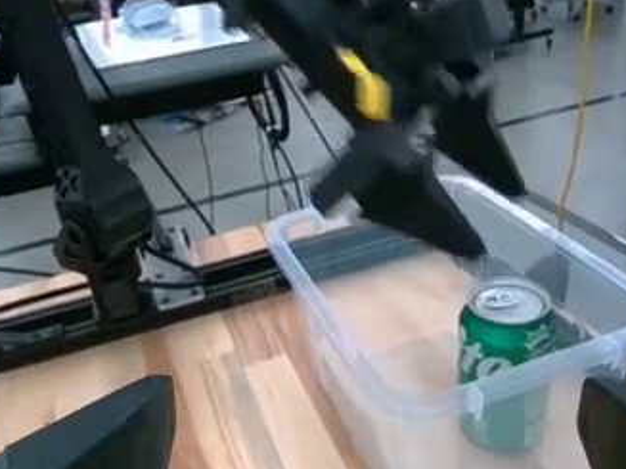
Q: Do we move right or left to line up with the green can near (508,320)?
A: Right.
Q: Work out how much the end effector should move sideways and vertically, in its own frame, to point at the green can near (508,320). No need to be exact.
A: Right 11 cm / down 10 cm.
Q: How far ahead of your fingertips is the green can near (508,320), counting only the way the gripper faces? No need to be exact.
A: 28 cm.
